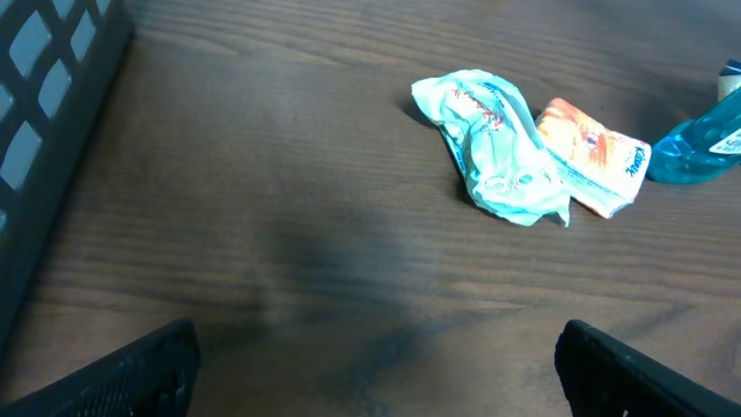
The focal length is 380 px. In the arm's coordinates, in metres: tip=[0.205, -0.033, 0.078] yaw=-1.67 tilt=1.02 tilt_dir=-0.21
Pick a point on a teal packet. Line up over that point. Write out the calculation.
Teal packet: at (469, 100)
Spot straight below the gripper: (334, 383)
Error right in the picture ≈ 0.067 m
Error up in the picture ≈ 0.153 m
Picture right, in the arm's axes = (cos(yaw), sin(yaw)) = (cos(-1.67), sin(-1.67)) = (-0.099, -0.995)
Picture up, in the arm's axes = (-sin(yaw), cos(yaw)) = (0.995, -0.099)
Move = error right · picture right + error up · picture up = 0.067 · (-0.099, -0.995) + 0.153 · (0.995, -0.099) = (0.146, -0.082) m
New position = tip + move = (0.205, -0.033) + (0.146, -0.082) = (0.351, -0.115) m
Length of the move = √(0.146² + (-0.082)²) = 0.167 m
Lined up before moving (within 0.02 m)? 0.167 ≥ 0.02, so no
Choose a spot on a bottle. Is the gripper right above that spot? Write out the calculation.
Bottle: at (698, 151)
Spot straight below the gripper: (334, 383)
Error right in the picture ≈ 0.223 m
Error up in the picture ≈ 0.139 m
Picture right, in the arm's axes = (cos(yaw), sin(yaw)) = (cos(-1.67), sin(-1.67)) = (-0.099, -0.995)
Picture up, in the arm's axes = (-sin(yaw), cos(yaw)) = (0.995, -0.099)
Move = error right · picture right + error up · picture up = 0.223 · (-0.099, -0.995) + 0.139 · (0.995, -0.099) = (0.116, -0.236) m
New position = tip + move = (0.205, -0.033) + (0.116, -0.236) = (0.321, -0.269) m
Length of the move = √(0.116² + (-0.236)²) = 0.263 m
Lined up (within 0.02 m)? 0.263 ≥ 0.02, so no
